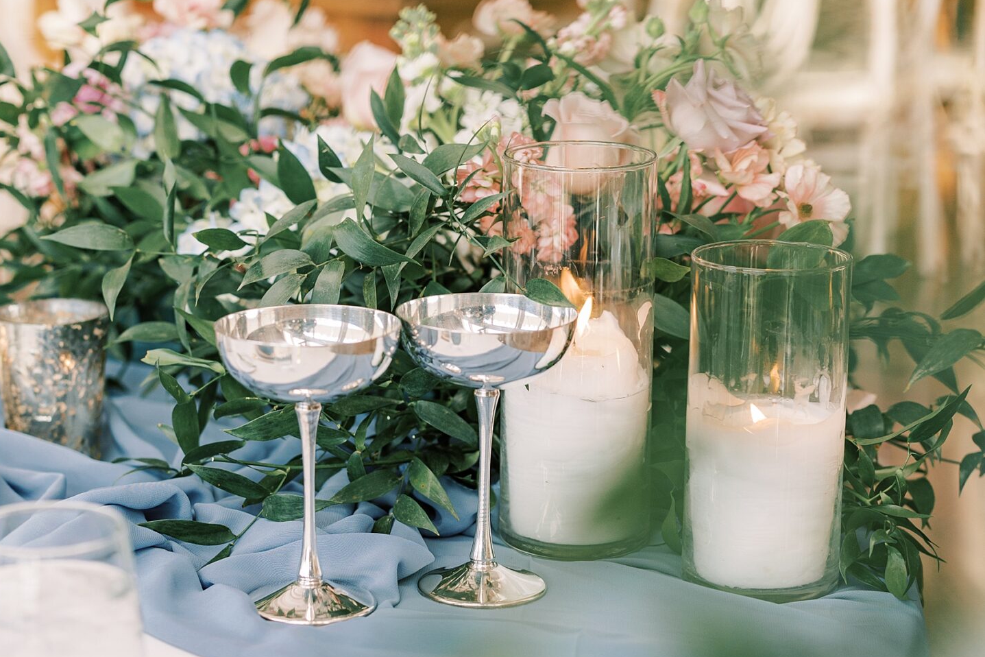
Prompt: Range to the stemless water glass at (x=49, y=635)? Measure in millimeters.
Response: 936 millimeters

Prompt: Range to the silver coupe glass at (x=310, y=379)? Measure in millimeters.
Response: 1158 millimeters

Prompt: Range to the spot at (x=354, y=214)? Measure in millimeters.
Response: 1325 millimeters

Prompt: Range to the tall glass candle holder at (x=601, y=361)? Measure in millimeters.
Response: 1254 millimeters

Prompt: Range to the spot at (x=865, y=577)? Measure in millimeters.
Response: 1254 millimeters

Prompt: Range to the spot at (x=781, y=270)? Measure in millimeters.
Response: 1138 millimeters

